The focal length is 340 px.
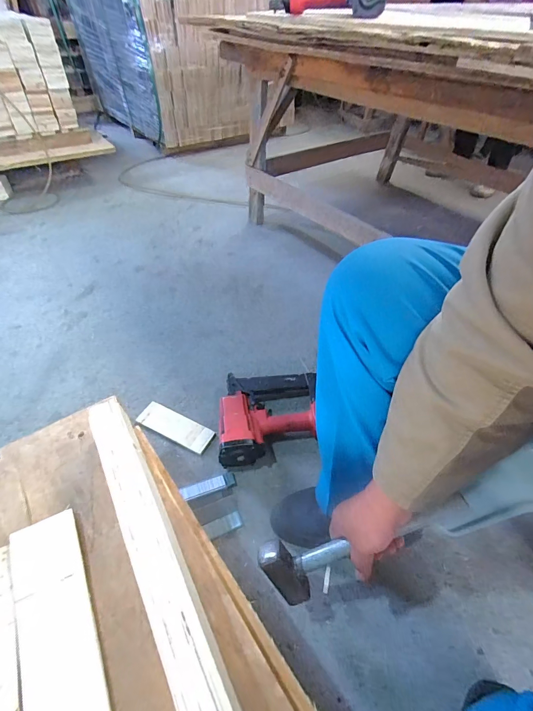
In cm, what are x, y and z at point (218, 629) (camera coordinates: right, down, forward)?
(-5.5, 31.6, 38.7)

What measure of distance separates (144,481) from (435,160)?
82.68 inches

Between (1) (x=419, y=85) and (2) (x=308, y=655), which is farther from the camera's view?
(1) (x=419, y=85)

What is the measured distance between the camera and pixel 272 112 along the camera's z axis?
1.102 meters

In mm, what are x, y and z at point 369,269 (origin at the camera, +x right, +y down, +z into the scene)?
(127, -106, 411)

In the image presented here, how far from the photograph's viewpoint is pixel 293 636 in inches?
20.72

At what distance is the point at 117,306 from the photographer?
108.3 cm

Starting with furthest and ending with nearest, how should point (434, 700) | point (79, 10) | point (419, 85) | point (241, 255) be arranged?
1. point (79, 10)
2. point (241, 255)
3. point (419, 85)
4. point (434, 700)

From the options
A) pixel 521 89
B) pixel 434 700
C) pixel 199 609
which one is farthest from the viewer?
pixel 521 89

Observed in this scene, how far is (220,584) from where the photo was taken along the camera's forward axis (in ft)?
1.373

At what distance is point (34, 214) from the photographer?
1437 millimetres

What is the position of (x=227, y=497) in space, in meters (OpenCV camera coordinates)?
(-0.078, 0.280, 0.662)

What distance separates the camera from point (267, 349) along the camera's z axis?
3.163 feet

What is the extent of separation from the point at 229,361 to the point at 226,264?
19.05 inches

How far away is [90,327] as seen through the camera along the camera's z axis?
1008 millimetres

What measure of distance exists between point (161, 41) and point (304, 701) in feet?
7.425

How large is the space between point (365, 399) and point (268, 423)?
0.313 metres

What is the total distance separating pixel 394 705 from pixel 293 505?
0.293 meters

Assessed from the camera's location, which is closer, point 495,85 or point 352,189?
point 495,85

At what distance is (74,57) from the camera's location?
2.051 metres

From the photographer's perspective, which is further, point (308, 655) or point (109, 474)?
point (308, 655)

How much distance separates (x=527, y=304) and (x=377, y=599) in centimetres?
55.5

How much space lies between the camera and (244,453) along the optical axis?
673mm
